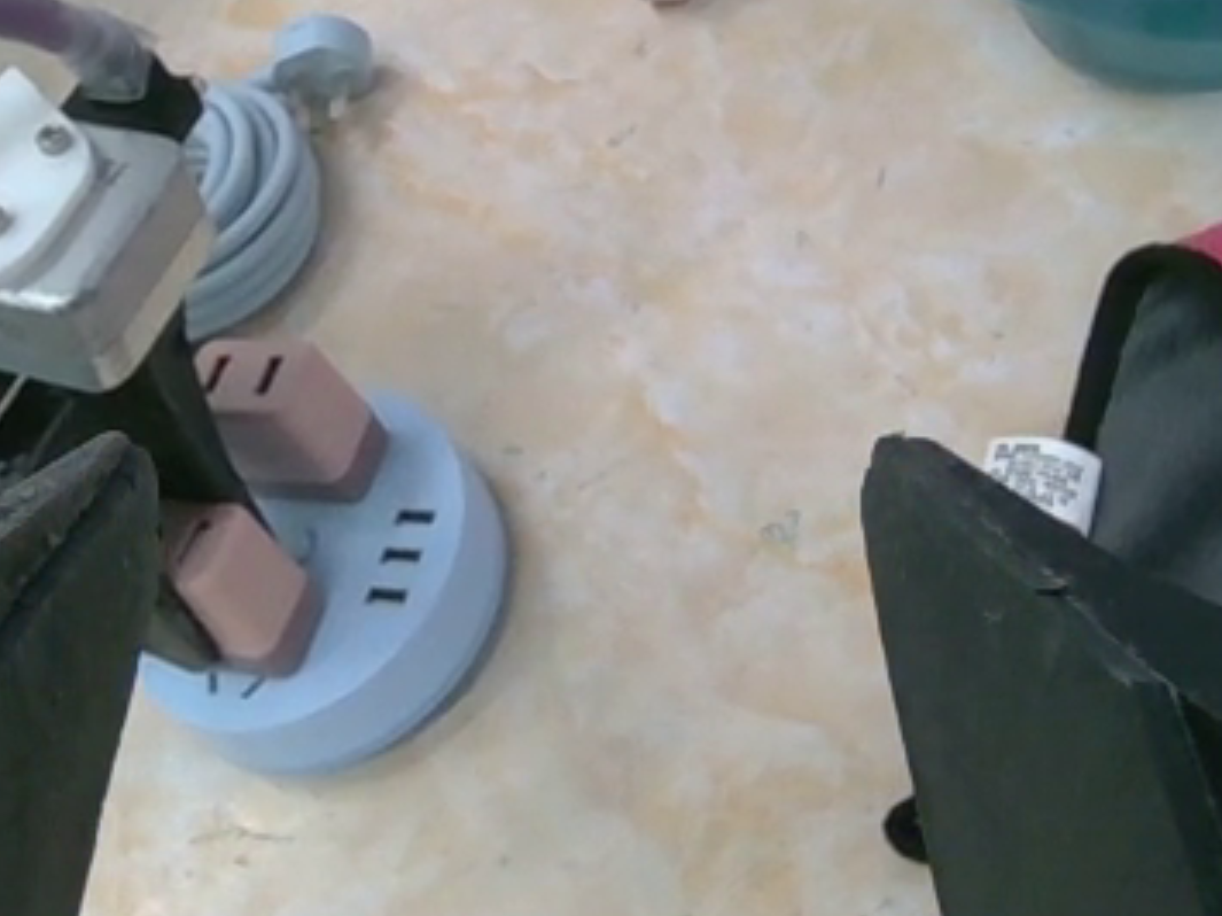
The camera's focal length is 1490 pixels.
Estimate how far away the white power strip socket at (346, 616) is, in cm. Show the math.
True size ~ 9.9 cm
Edge pixels: (238, 761), (464, 458)
Size in pixels = sqrt((464 - 238)**2 + (761 - 458)**2) = 378 px
Distance = focal length * true size / size in pixels = 1490 * 9.9 / 378 = 39.0 cm
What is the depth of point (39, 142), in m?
0.255
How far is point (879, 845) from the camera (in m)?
0.354
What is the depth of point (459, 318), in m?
0.483
